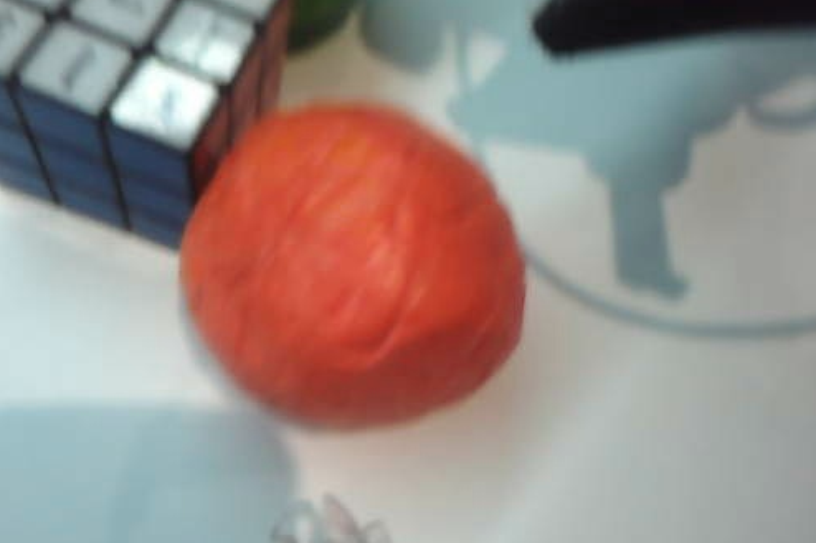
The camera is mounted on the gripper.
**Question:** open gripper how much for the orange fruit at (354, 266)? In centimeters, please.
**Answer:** Roughly 7.2 centimeters.

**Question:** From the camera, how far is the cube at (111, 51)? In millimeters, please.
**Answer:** Around 151 millimeters.

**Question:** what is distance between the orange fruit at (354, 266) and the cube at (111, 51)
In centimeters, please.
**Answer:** About 6.7 centimeters apart.

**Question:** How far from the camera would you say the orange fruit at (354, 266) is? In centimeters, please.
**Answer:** It's 13.7 centimeters away.

